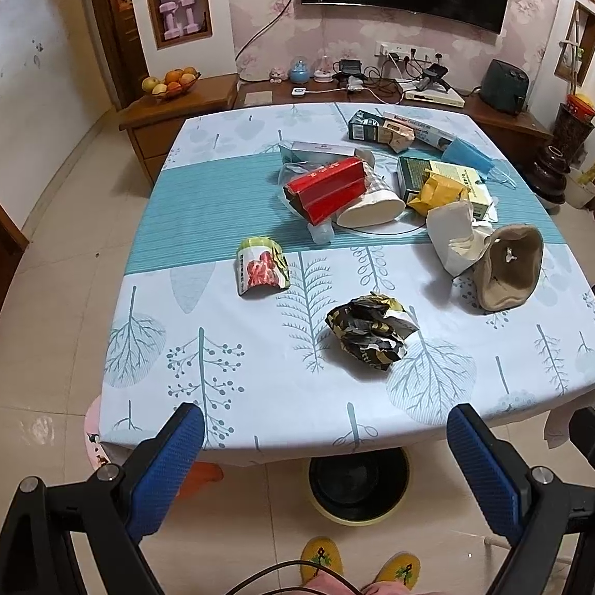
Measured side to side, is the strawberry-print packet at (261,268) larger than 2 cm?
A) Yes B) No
A) Yes
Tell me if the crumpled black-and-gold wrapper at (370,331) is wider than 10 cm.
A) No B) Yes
A) No
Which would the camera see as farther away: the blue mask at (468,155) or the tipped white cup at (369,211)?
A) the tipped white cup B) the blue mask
B) the blue mask
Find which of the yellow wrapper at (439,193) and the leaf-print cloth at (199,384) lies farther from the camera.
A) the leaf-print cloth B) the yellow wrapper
B) the yellow wrapper
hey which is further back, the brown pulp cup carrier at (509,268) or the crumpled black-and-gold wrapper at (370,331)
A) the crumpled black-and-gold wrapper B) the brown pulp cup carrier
B) the brown pulp cup carrier
